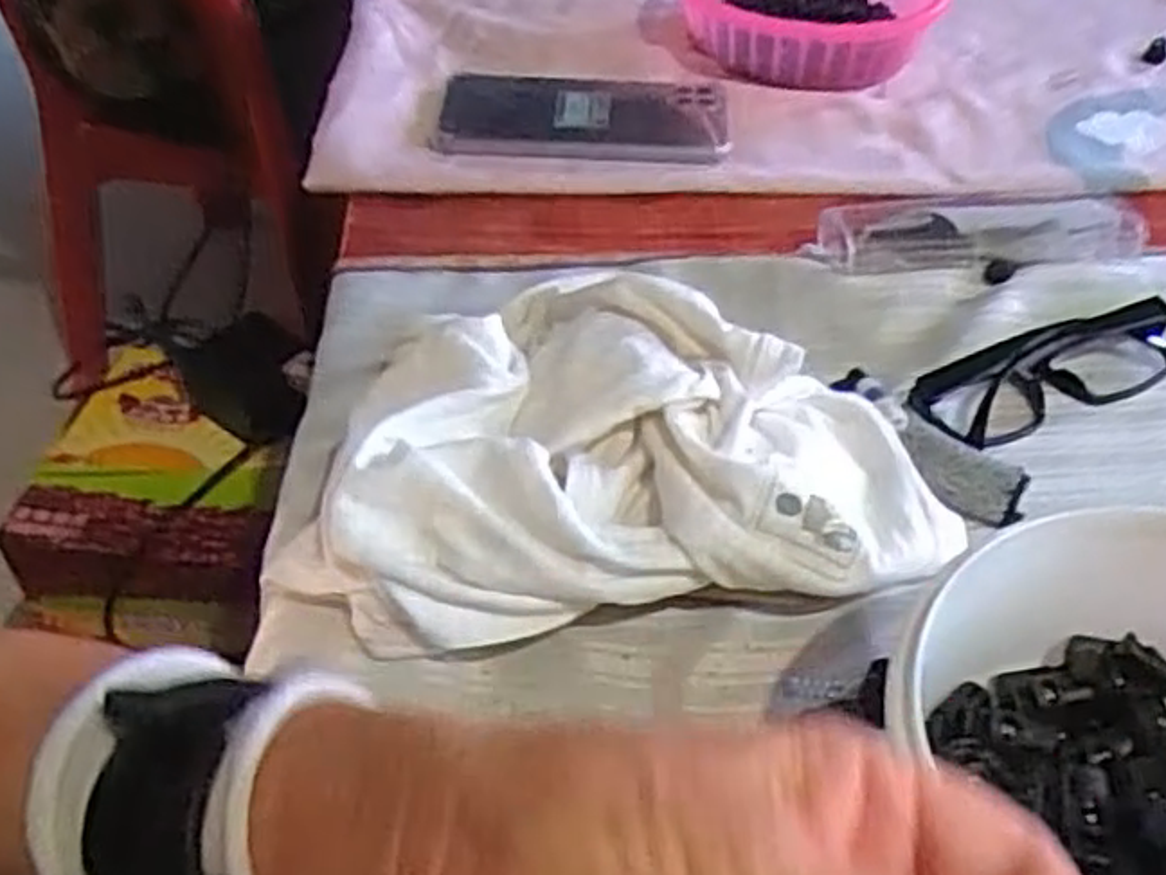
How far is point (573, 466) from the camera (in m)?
0.40
